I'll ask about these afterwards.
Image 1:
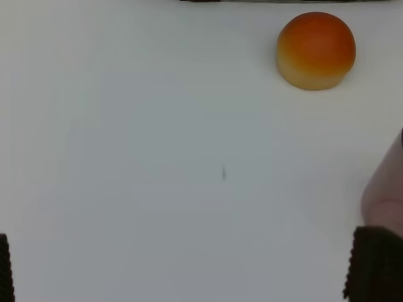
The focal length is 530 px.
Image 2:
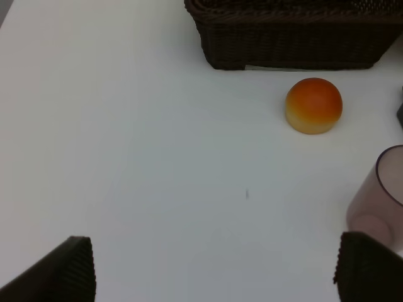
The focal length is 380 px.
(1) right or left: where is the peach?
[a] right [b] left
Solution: a
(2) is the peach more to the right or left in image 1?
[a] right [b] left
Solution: a
